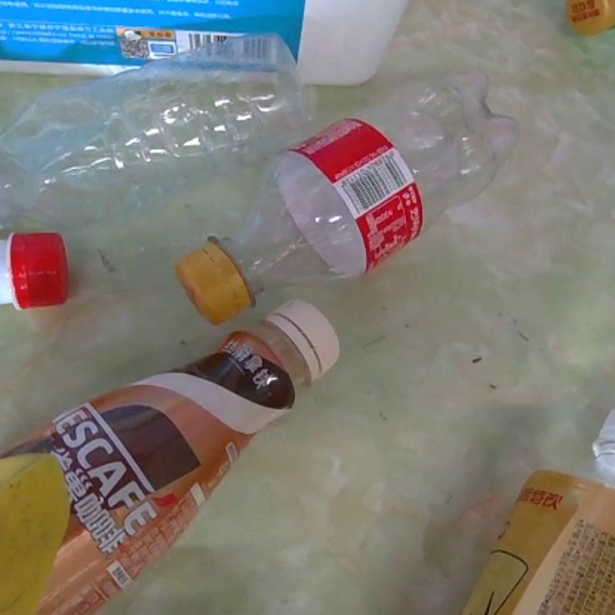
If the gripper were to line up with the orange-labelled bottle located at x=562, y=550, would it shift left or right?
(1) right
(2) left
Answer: (1) right
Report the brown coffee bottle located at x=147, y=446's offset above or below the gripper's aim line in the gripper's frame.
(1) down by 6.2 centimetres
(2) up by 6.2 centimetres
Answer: (1) down by 6.2 centimetres
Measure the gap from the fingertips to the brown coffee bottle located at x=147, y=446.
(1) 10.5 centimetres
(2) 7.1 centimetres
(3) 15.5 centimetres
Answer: (1) 10.5 centimetres
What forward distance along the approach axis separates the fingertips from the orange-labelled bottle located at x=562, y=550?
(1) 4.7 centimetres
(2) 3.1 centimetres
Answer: (1) 4.7 centimetres
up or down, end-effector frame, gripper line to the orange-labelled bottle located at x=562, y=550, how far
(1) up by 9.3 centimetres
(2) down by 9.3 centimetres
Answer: (2) down by 9.3 centimetres
